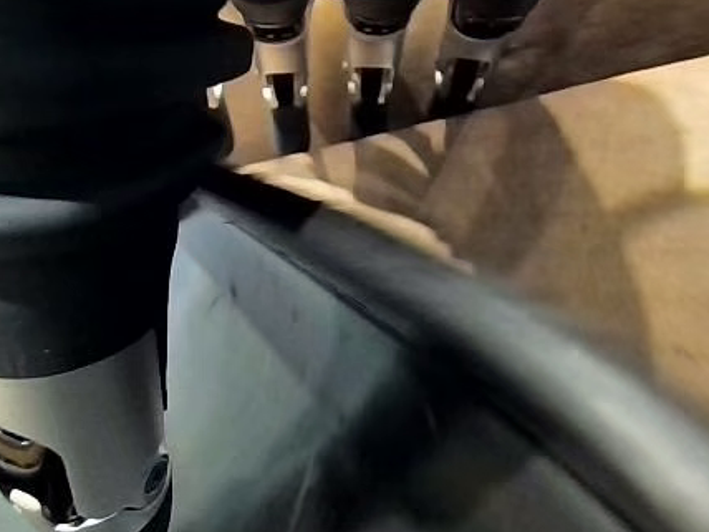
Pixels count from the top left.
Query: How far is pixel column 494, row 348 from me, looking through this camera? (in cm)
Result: 9.4
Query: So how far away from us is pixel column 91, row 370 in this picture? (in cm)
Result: 6.6
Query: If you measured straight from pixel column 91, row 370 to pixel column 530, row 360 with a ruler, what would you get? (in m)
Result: 0.069
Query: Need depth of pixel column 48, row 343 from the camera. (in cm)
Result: 6.1
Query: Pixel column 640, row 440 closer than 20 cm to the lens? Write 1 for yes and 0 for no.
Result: 1
